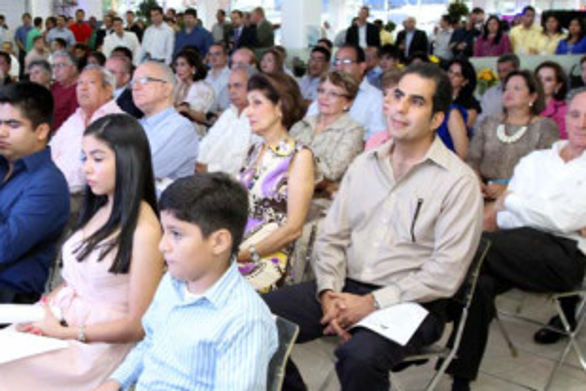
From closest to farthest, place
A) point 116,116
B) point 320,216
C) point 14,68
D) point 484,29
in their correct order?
point 116,116, point 320,216, point 14,68, point 484,29

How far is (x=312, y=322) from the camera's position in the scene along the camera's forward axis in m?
2.91

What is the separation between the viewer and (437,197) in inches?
113

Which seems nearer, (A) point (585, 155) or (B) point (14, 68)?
(A) point (585, 155)

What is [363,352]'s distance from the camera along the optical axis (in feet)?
8.57

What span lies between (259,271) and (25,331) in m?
1.13

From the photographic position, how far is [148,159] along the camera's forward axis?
2.35 meters

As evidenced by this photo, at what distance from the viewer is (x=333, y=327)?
279cm

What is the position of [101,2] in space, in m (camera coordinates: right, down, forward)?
(-4.96, -5.00, 20.46)

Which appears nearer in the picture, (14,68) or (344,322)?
(344,322)

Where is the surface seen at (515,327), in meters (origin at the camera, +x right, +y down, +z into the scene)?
(1.16, 0.70, 4.43)

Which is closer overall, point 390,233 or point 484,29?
point 390,233

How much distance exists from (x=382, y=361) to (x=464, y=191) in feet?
2.18

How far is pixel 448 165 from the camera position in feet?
9.51

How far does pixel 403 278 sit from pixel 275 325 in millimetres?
999

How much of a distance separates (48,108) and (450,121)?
257 centimetres

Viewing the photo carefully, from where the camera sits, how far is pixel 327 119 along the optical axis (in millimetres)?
4364

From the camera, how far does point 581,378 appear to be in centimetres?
379

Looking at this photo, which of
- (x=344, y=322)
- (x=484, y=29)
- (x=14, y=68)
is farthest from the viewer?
(x=484, y=29)

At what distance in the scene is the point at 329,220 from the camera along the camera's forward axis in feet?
10.1

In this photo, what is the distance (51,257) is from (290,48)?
10766 millimetres

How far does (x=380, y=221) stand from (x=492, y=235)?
0.74m

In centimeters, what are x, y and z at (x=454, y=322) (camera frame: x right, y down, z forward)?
(58, 46, 304)
